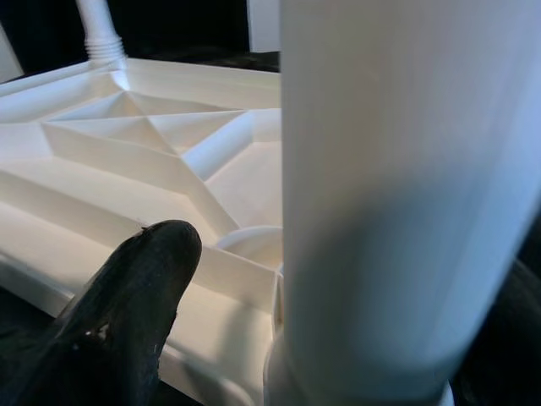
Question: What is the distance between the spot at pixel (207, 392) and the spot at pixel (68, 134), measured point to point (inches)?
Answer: 8.9 inches

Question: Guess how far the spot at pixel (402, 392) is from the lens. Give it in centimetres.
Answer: 6.2 centimetres

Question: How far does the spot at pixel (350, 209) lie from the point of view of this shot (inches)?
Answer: 2.1 inches

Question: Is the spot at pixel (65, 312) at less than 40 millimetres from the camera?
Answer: Nope

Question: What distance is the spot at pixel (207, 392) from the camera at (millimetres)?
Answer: 112 millimetres

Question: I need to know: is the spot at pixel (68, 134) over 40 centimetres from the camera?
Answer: Nope

